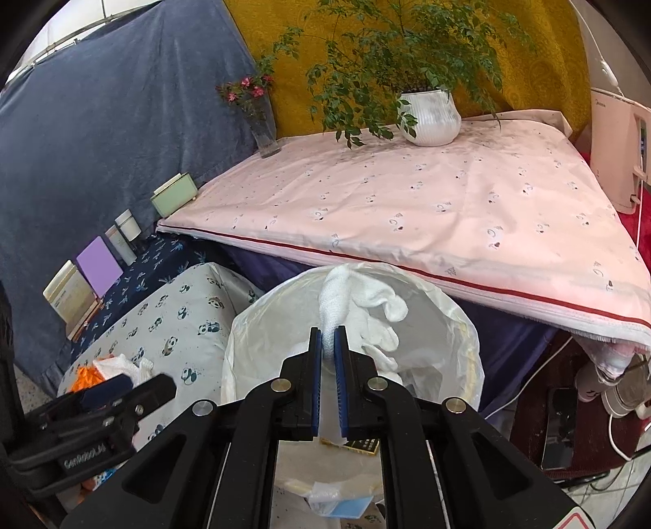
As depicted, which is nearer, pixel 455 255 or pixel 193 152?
pixel 455 255

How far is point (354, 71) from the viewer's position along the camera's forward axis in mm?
448

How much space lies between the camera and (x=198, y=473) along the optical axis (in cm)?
4.2

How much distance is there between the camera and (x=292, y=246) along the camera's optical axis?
364 mm

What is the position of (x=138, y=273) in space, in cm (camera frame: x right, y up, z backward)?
(-68.7, 0.3, -73.3)

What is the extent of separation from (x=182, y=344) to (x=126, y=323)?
0.872 feet

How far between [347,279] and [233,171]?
104.8 centimetres

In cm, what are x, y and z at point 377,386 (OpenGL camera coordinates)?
(1.6, -3.6, -7.4)

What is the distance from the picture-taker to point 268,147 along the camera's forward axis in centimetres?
100.1

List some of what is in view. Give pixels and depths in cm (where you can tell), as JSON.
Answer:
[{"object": "white cloth", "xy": [357, 300], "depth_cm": 14.0}, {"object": "vase", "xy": [265, 130], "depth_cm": 97.3}, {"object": "green box", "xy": [172, 200], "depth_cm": 82.2}, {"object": "bin", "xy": [447, 325], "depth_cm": 21.4}, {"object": "pink-covered table", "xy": [407, 212], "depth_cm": 31.9}, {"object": "phone", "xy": [558, 427]}]

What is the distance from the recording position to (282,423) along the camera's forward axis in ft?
0.209

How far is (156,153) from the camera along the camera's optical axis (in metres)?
0.820

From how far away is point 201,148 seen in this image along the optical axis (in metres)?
0.962

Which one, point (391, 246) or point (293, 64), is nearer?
point (391, 246)

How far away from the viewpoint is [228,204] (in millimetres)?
609

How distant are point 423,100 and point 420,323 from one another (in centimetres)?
47.0

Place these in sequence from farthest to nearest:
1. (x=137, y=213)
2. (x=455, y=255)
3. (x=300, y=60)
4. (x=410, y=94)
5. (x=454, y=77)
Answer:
(x=137, y=213), (x=300, y=60), (x=410, y=94), (x=454, y=77), (x=455, y=255)

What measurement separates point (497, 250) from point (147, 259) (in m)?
1.059
